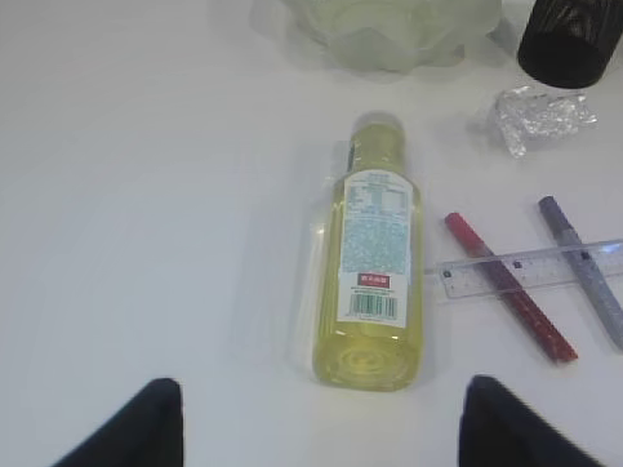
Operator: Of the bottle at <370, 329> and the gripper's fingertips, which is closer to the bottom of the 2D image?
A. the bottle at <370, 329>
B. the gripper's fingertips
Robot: B. the gripper's fingertips
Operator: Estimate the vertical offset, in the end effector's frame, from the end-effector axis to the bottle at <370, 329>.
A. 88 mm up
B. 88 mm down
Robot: B. 88 mm down
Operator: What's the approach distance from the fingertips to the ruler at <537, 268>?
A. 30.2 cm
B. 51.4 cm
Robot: A. 30.2 cm
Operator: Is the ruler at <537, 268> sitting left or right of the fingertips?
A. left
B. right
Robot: B. right
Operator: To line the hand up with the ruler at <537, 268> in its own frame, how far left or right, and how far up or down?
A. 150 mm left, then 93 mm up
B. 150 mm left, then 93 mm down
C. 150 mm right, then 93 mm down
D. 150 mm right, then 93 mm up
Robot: C. 150 mm right, then 93 mm down
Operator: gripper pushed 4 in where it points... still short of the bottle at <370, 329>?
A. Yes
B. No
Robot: A. Yes
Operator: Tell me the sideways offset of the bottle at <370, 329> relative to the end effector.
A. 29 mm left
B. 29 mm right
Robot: B. 29 mm right
